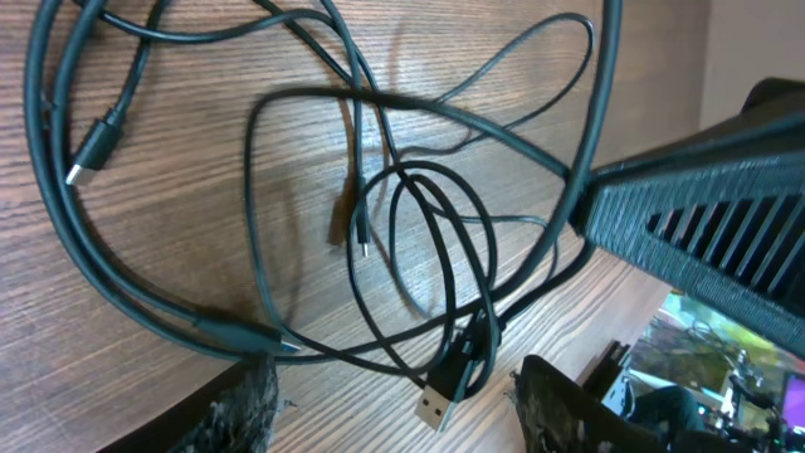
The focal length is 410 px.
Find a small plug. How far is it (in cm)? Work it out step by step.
Position in the image: (98, 144)
Edge pixels: (75, 183), (118, 111)
Size in pixels = √((118 - 75)² + (183 - 111)²) = 84 px
True size ≈ 2.7 cm
Distance = focal length × true size / size in pixels = 410 × 2.7 / 84 = 13.2 cm
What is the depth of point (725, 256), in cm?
10.6
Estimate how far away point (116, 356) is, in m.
0.148
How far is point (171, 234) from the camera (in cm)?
15.5
